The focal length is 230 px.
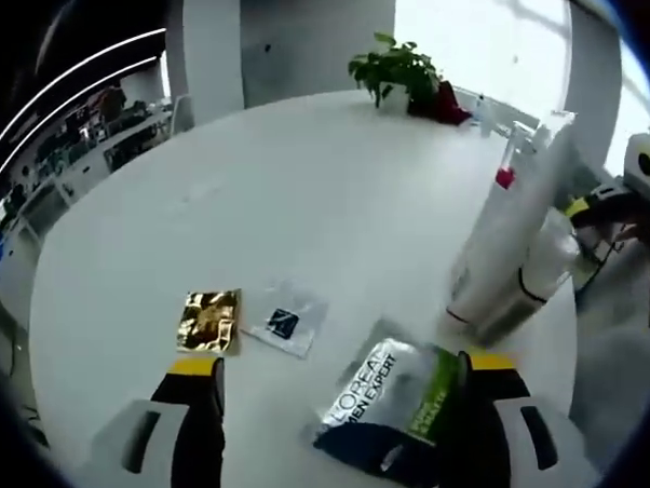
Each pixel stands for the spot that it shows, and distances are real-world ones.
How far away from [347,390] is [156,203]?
0.42m

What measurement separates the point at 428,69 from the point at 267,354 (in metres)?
0.96

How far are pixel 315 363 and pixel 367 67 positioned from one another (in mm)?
966

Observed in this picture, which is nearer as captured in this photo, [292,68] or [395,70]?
[395,70]

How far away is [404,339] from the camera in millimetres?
170

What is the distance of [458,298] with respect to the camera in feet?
0.46

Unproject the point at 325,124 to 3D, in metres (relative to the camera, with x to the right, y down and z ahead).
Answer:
(-0.001, -0.347, 0.601)

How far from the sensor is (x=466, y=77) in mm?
1392

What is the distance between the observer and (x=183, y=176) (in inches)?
15.72

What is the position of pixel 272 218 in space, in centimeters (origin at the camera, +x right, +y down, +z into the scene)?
(-6.7, -3.2, 28.6)

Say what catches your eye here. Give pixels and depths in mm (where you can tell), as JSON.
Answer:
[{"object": "small clear sachet", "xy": [284, 322]}, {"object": "round white table", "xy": [309, 186], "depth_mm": 340}, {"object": "potted plant", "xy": [394, 71], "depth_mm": 629}, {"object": "gold sachet", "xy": [208, 319], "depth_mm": 185}, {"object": "green-and-black sachet", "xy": [395, 400], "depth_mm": 132}]

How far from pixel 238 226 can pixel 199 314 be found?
12.7 centimetres

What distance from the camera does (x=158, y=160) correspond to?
50.8 cm

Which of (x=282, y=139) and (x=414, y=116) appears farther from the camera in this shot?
(x=414, y=116)

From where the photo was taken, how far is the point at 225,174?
1.263ft

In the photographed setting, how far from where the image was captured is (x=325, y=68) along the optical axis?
83.42 inches

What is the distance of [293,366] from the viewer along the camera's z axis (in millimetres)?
158

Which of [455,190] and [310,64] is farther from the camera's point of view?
[310,64]
